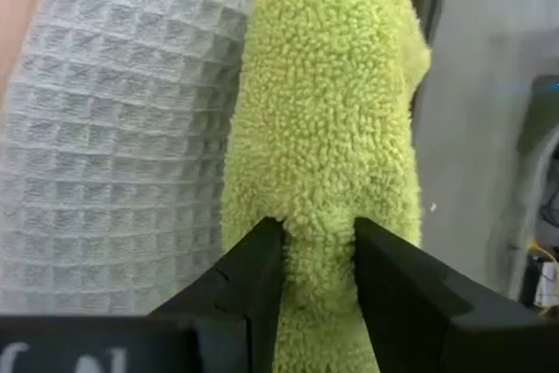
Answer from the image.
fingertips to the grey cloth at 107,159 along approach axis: 3.5 centimeters
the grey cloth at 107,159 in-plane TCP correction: left: 6.8 centimeters / up: 1.2 centimeters
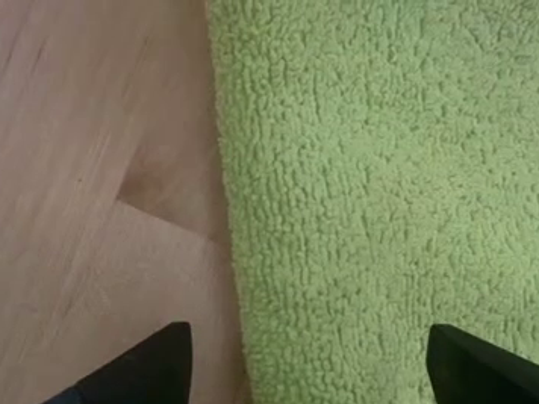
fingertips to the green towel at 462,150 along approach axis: 5.3 centimeters
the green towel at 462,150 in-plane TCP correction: right: 5.1 centimeters / up: 3.8 centimeters
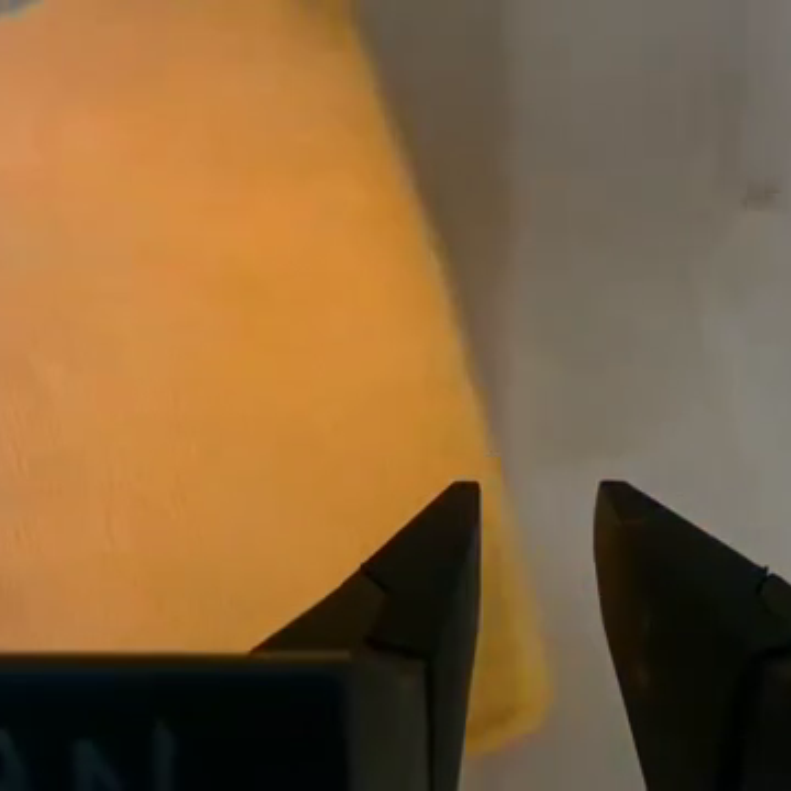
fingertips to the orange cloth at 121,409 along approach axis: 6.0 centimeters
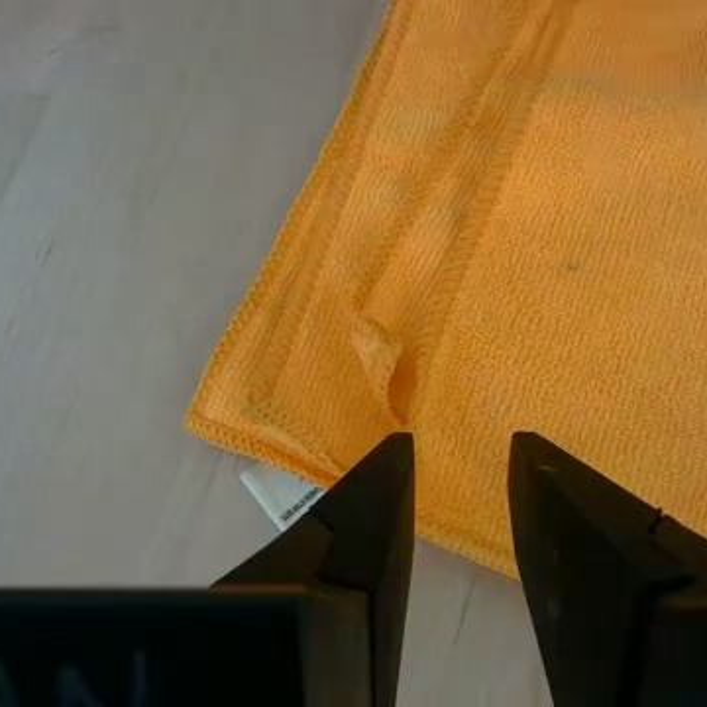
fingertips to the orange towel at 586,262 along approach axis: 8.5 centimeters
